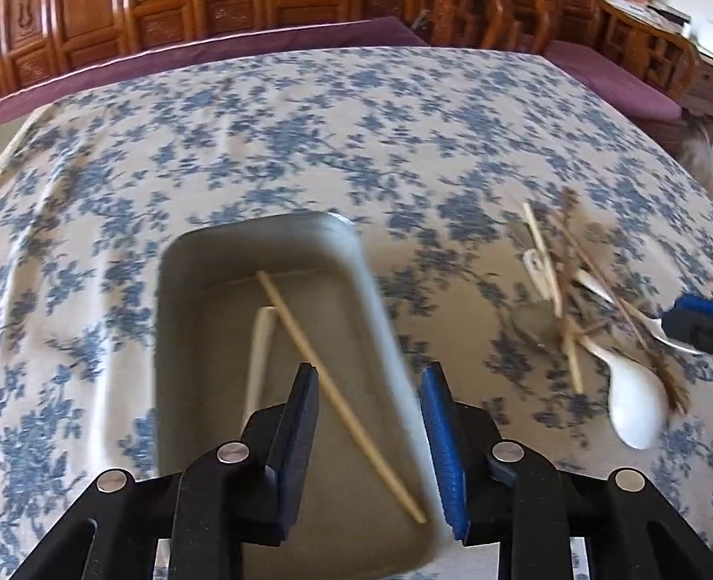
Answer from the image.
the point at column 333, row 185 camera range: 358 mm
the point at column 64, row 143 to the point at column 287, row 455 dist: 547 mm
the point at column 64, row 143 depth value: 415 mm
farther item, the point at column 359, row 343 vs the point at column 287, row 455: the point at column 359, row 343
additional distance the point at column 196, row 322 beyond the point at column 632, row 489: 196 mm
